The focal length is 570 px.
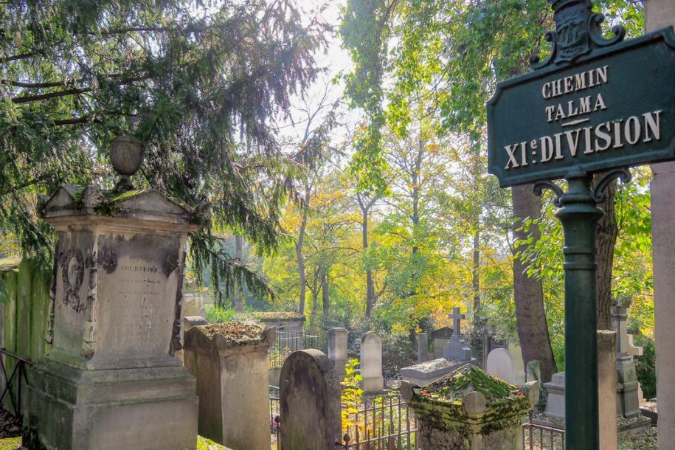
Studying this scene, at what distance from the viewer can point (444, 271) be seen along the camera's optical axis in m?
23.1

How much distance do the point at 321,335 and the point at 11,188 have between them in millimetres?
17591

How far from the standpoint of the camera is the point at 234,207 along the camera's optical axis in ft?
26.0

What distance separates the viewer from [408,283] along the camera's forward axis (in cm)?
2311

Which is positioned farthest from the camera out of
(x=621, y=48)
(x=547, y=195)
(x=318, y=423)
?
(x=547, y=195)

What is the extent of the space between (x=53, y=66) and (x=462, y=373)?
6.29m

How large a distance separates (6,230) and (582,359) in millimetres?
6577

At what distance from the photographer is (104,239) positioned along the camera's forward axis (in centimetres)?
466

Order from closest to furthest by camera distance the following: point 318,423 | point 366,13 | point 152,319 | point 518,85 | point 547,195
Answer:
point 518,85, point 152,319, point 318,423, point 366,13, point 547,195

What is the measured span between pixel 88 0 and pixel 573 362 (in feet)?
19.8

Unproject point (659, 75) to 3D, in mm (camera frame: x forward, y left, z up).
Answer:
(1877, -1063, 492)

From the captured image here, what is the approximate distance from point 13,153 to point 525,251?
7.65 m

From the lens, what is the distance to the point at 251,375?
20.2 ft

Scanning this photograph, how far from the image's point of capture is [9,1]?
5.66 meters

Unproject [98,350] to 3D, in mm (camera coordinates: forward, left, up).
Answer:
(4574, 1928, -1015)

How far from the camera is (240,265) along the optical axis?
831 centimetres

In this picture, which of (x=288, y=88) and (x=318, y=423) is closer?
(x=318, y=423)

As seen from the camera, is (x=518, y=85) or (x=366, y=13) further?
(x=366, y=13)

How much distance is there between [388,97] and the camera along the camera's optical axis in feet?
32.5

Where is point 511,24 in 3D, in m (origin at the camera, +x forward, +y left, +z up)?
(6.95, -2.12, 2.44)

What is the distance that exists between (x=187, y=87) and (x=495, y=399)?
503 centimetres

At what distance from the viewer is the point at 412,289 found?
23109 mm

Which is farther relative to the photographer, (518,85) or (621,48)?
(518,85)
